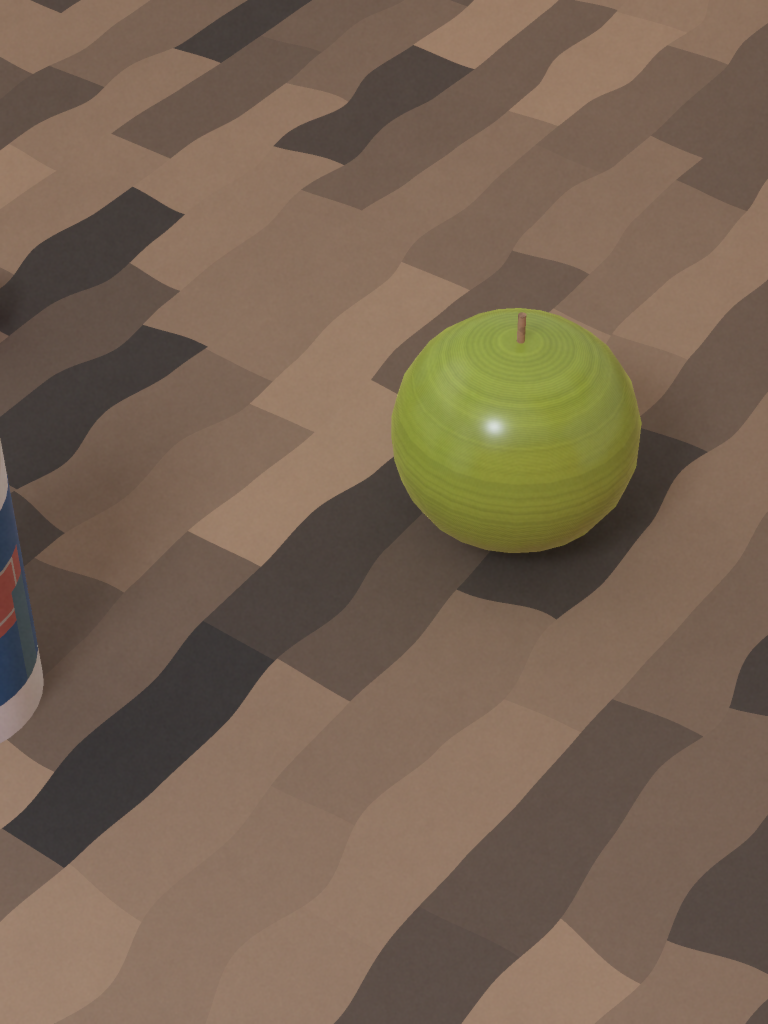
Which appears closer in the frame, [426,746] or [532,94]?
[426,746]

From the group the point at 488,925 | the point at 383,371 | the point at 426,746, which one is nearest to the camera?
the point at 488,925

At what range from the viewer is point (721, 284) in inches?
29.49

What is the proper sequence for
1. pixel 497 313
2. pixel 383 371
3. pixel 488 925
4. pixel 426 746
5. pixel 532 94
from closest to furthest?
pixel 488 925 < pixel 426 746 < pixel 497 313 < pixel 383 371 < pixel 532 94

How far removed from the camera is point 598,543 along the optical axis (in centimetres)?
64.8

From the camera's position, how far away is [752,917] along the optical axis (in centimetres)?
54.1

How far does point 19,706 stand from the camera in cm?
58.5

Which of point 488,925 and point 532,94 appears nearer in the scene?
point 488,925

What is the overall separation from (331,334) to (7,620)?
0.211 m

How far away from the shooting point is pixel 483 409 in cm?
59.6

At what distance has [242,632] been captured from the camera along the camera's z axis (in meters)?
0.619

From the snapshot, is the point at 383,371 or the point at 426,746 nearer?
the point at 426,746

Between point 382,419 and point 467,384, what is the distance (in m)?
0.096

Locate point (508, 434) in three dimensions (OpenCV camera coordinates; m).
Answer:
(0.037, -0.023, 0.594)

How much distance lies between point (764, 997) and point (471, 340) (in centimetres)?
21.5

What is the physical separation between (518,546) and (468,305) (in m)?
0.151

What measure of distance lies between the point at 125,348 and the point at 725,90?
29.8 centimetres

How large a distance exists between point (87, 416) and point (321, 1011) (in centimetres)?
25.6

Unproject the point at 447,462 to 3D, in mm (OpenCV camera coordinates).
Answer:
(19, -15, 602)

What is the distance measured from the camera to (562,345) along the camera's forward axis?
60.8cm

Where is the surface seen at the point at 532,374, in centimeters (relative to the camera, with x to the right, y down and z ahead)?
(4.5, -4.2, 59.8)

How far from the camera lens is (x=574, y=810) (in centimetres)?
56.8

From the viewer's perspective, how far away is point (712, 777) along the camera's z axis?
0.577 meters
